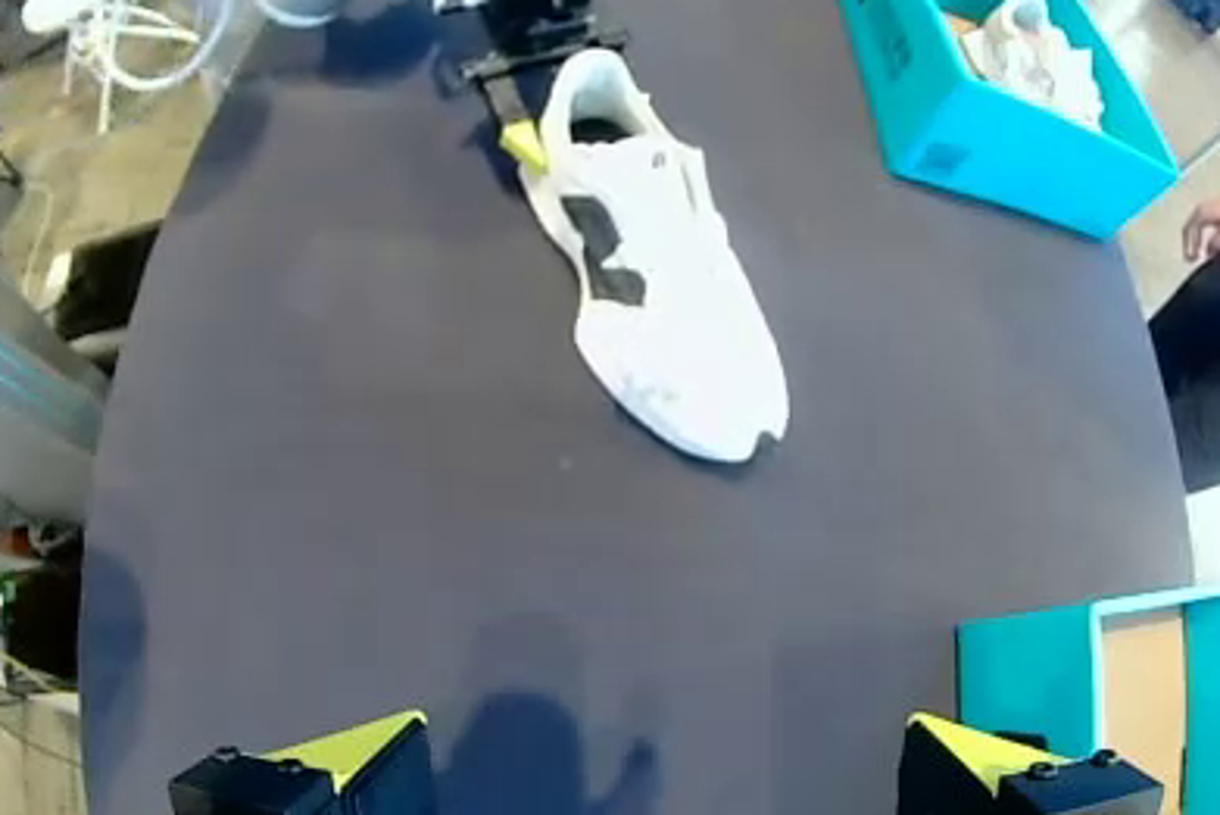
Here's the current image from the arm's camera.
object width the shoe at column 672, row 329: 10.1 cm
